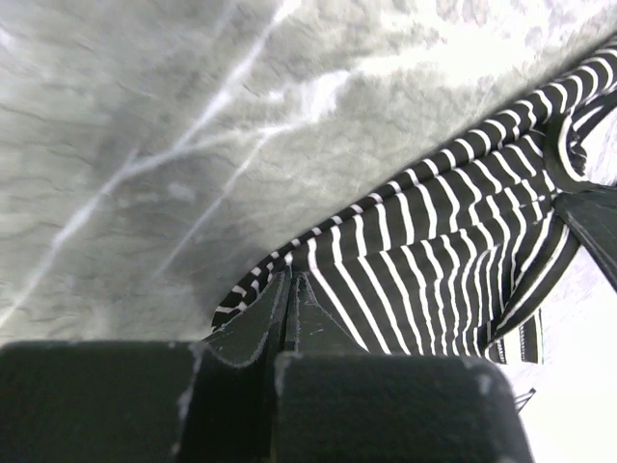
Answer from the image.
Question: Does point 152,177 sit beyond the 21 cm mark from the camera? True or false?
Answer: False

Question: Does point 459,170 sit beyond the 8 cm mark from the camera? True or false?
Answer: True

Question: Does point 396,129 sit beyond the 32 cm mark from the camera? True or false?
Answer: False

Question: Does point 213,33 sit beyond the 5 cm mark from the camera? True or false?
Answer: True

Question: Does point 457,55 sit beyond the 29 cm mark from the camera? True or false?
Answer: False

